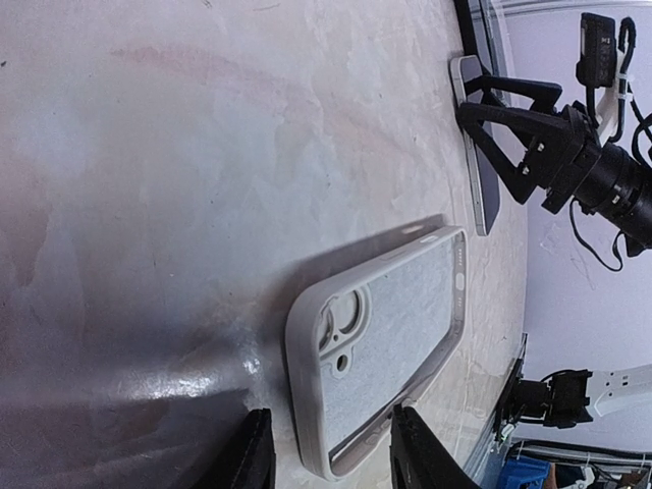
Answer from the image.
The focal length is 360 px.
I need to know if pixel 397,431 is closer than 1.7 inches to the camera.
no

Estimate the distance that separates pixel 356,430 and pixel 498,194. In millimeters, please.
Looks like 278 millimeters.

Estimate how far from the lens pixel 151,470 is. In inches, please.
I'd say 2.6 inches.

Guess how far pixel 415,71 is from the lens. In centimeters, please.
The camera is 17.9 centimeters from pixel 415,71.

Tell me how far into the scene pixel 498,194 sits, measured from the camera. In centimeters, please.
32.5 centimeters or so.

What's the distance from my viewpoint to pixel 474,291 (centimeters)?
The depth is 28.0 centimeters.

